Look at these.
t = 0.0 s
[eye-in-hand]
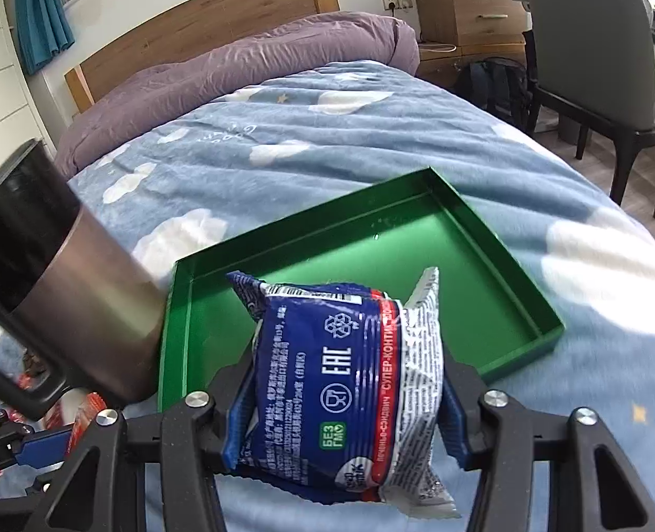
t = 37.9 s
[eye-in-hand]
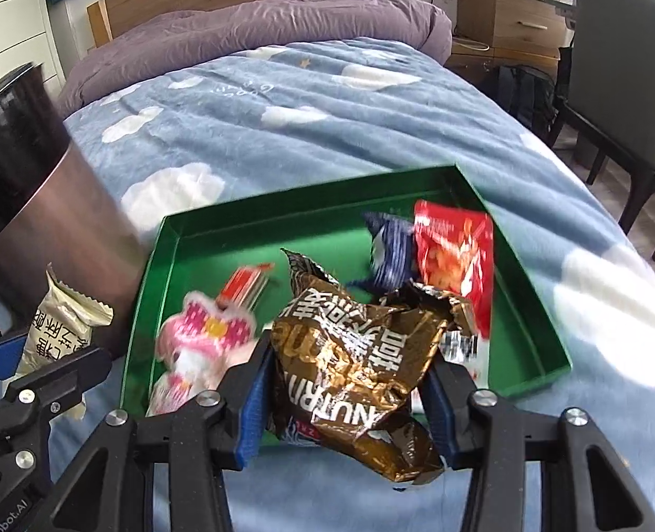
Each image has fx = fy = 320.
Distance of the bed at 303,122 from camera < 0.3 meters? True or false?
false
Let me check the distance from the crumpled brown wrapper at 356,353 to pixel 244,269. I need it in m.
roughly 0.179 meters
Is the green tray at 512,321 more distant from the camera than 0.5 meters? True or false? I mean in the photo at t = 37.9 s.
false
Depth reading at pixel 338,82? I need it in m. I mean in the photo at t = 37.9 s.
Close to 0.556 meters.
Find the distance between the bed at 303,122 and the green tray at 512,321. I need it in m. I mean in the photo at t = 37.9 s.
About 0.372 meters.
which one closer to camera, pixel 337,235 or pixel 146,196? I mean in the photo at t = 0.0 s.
Going with pixel 337,235.
